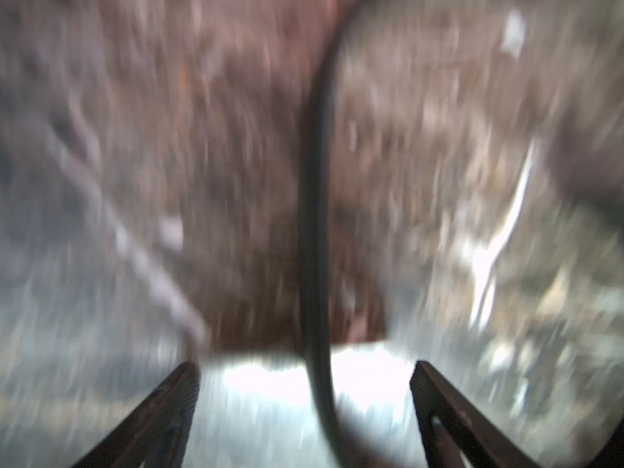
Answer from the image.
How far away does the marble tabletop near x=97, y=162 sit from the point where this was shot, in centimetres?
8
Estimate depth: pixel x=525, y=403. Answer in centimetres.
13
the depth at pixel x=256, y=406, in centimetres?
10
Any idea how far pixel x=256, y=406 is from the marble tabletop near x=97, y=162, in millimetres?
100
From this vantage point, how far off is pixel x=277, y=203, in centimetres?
9
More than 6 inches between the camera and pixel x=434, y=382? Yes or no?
No
